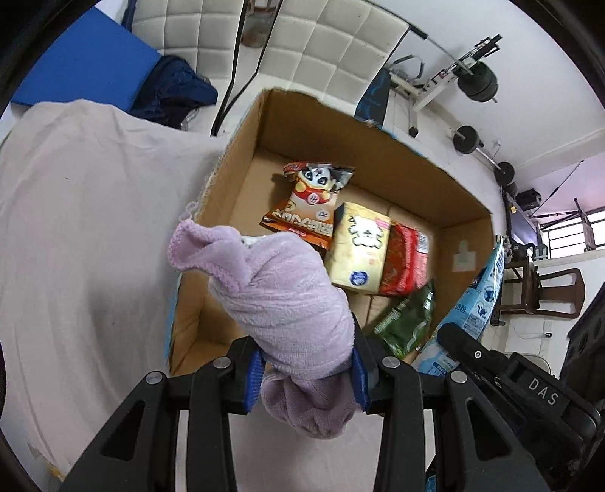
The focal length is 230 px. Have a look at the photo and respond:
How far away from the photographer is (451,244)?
1.005 ft

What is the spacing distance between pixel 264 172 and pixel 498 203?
2.48m

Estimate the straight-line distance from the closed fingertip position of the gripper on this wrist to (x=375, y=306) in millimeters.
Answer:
175

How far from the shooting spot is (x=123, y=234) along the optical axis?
201 mm

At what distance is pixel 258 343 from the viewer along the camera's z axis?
86 mm

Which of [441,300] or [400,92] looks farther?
[400,92]

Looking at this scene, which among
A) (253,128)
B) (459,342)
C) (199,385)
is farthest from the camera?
(253,128)

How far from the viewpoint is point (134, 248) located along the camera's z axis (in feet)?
0.67

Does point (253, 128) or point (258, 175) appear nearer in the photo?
point (253, 128)

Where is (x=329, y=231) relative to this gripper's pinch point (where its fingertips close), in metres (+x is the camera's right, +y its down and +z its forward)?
(0.026, -0.060, 0.109)

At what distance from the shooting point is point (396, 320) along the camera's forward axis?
25.3cm

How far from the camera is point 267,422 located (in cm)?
22.6

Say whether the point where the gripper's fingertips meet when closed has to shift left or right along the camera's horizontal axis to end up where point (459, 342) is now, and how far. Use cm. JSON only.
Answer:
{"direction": "right", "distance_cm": 9.8}

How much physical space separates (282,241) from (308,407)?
0.242 feet

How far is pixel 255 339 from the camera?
8.7 cm

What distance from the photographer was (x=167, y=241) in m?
0.22

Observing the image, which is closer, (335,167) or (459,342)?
(459,342)

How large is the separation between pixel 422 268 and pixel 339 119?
20.4 cm

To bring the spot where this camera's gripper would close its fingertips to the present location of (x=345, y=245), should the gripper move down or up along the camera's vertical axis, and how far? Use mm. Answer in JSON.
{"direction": "up", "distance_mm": 46}

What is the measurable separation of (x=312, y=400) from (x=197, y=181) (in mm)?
243

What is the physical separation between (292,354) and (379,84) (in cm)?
154.8

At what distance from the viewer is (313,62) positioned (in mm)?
561

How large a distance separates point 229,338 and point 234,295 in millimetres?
175

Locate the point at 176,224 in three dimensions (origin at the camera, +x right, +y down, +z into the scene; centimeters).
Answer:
(-13.9, -3.4, 22.3)

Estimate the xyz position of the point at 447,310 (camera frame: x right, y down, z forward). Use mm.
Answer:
(202, 77, 282)

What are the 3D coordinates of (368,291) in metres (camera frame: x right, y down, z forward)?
(0.068, 0.038, 0.242)

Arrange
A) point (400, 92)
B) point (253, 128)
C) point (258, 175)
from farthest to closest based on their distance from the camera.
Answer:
point (400, 92), point (258, 175), point (253, 128)
